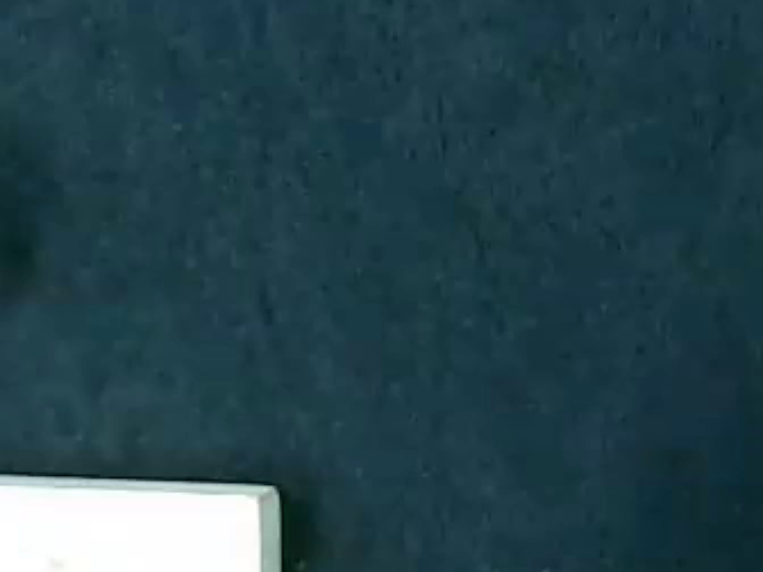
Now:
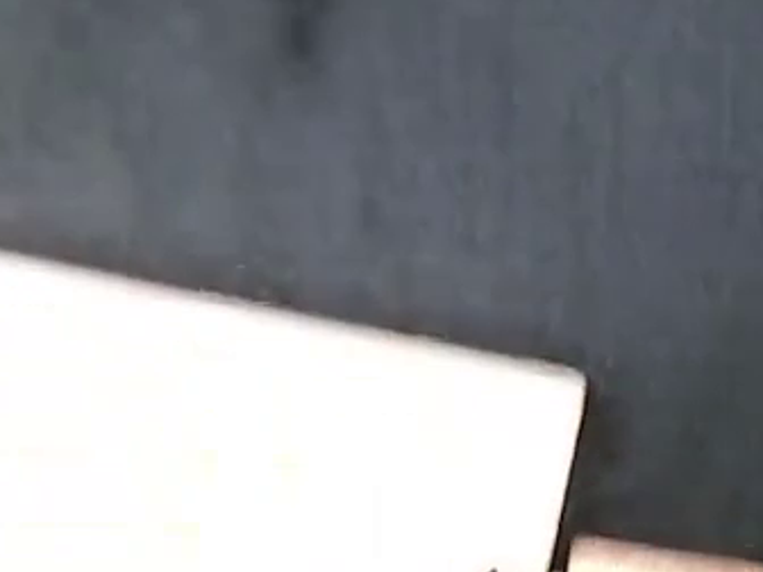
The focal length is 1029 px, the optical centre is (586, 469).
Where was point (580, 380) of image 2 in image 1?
[275, 496]
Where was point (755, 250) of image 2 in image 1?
[399, 373]
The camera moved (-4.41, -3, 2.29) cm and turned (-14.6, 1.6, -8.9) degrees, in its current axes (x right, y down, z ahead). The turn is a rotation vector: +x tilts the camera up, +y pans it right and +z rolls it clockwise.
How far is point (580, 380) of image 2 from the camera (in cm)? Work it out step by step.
Same point in image 1: (275, 496)
Lens distortion: small
Corrected for the turn = (275, 496) rotated by (14.6, -1.6, 8.9) degrees = (253, 176)
Shift in x = 253 - 580 = -327 px
Pixels from centre = 253 - 586 = -333 px
Depth = (focal length * move right - pixels from centre * move ahead) / shift = (1029 * (-4.41) - (-333) * 2.29) / (-327) = (-4537.89 - (-762.57)) / (-327) = -3775.32 / (-327) = 11.5 cm
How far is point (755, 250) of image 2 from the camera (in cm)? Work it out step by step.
Same point in image 1: (399, 373)
Lens distortion: small
Corrected for the turn = (399, 373) rotated by (14.6, -1.6, 8.9) degrees = (396, 63)
Shift in x = 396 - 755 = -359 px
Pixels from centre = 396 - 586 = -190 px
Depth = (focal length * move right - pixels from centre * move ahead) / shift = (1029 * (-4.41) - (-190) * 2.29) / (-359) = (-4537.89 - (-435.1)) / (-359) = -4102.79 / (-359) = 11.4 cm
